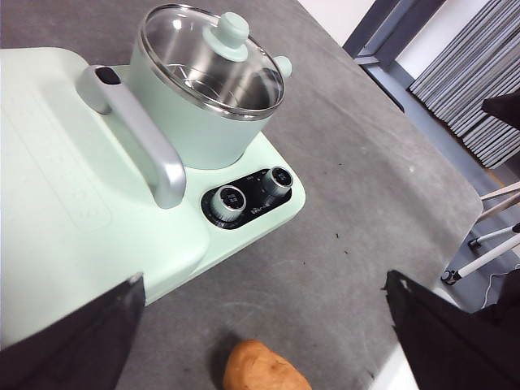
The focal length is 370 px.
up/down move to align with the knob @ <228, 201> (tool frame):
Down: 6.4 cm
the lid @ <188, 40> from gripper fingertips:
38.0 cm
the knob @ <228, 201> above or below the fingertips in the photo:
Above
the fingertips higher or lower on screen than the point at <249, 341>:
Higher
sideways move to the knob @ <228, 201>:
Left: 3.9 cm
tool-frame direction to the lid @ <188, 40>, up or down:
Up
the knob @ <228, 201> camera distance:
37.1 cm
